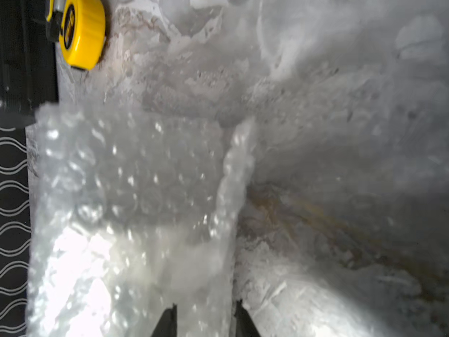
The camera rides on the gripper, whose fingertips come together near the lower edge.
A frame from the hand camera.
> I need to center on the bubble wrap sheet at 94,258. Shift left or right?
Left.
